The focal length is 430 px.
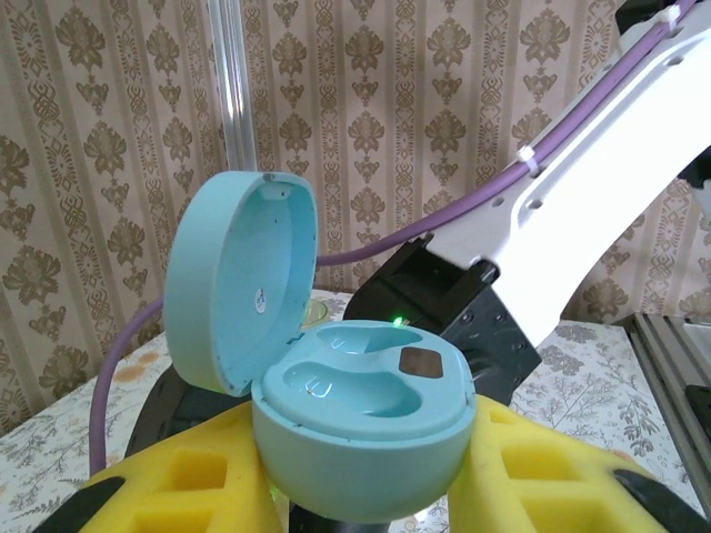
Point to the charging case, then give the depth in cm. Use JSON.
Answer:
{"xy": [361, 416], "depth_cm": 6.3}

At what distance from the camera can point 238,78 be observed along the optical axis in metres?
0.804

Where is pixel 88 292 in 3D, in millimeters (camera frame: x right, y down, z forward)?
(-375, 35, 593)

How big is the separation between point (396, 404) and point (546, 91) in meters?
0.710

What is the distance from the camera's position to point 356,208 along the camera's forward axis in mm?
828

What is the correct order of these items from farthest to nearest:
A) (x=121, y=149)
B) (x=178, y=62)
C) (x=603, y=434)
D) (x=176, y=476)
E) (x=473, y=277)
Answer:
(x=178, y=62), (x=121, y=149), (x=603, y=434), (x=473, y=277), (x=176, y=476)

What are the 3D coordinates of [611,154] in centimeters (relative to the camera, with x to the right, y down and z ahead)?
(11.2, -5.0, 19.0)

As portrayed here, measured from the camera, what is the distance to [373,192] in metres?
0.804

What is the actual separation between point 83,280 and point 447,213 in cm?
56.2

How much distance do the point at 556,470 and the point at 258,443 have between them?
4.8 centimetres

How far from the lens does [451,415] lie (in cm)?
6.5

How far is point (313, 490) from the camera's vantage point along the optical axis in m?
0.064

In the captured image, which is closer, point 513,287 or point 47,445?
point 513,287

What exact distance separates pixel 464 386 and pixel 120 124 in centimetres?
68.8

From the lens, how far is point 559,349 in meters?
0.625

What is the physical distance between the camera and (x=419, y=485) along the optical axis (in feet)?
0.208

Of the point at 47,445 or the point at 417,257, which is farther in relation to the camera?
the point at 47,445

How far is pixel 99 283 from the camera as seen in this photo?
60.7 centimetres
